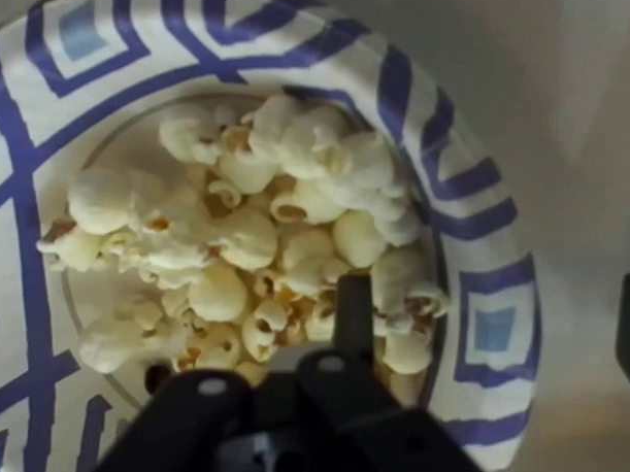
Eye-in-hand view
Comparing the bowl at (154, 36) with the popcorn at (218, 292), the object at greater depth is the popcorn.
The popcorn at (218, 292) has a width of 0.014 meters.
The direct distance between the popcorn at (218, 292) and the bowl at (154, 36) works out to 0.063 meters.
